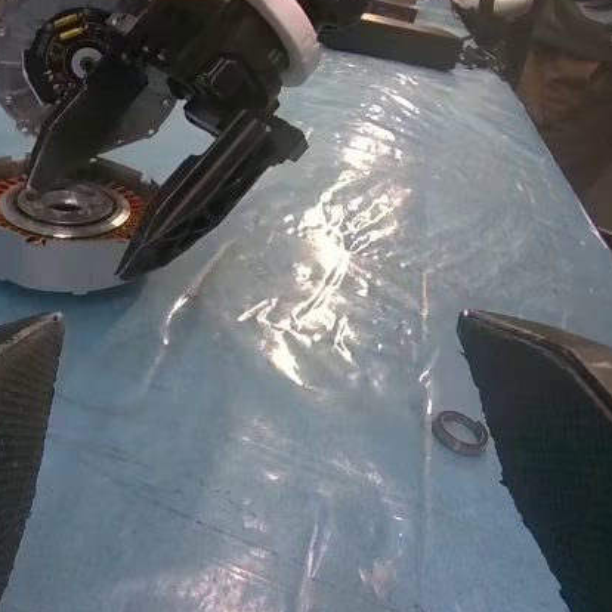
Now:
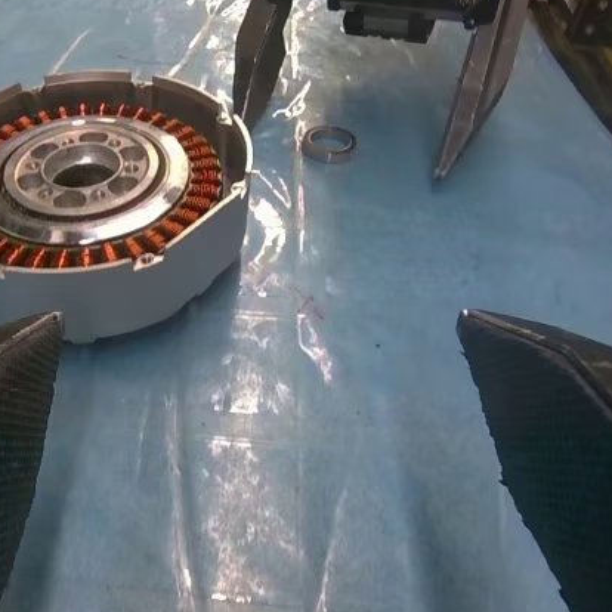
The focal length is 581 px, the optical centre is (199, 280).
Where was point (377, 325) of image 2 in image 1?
out of view
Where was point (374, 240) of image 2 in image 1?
[508, 567]
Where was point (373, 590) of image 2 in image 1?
out of view
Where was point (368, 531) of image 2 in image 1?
out of view
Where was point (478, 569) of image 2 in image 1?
out of view
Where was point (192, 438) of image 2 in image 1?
out of view
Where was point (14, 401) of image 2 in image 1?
on the gripper
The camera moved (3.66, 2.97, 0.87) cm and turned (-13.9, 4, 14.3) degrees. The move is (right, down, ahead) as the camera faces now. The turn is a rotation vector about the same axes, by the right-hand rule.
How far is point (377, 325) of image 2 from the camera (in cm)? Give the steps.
Match in image 1: out of view, so can't triangulate
Estimated depth ≈ 15.1 cm
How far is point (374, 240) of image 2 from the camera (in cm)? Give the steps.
Match in image 1: (508, 567)
Lens distortion: small
Corrected for the turn = (508, 567) rotated by (13.9, -4, -14.3) degrees = (478, 333)
Parallax in x = 478 − 374 = 104 px
Pixels from centre = 478 − 199 = 279 px
Depth = (focal length × move right − pixels from centre × move ahead) / parallax = (581 × 3.66 − 279 × 0.87) / 104 = (2126.46 − 242.73) / 104 = 1883.73 / 104 = 18.1 cm
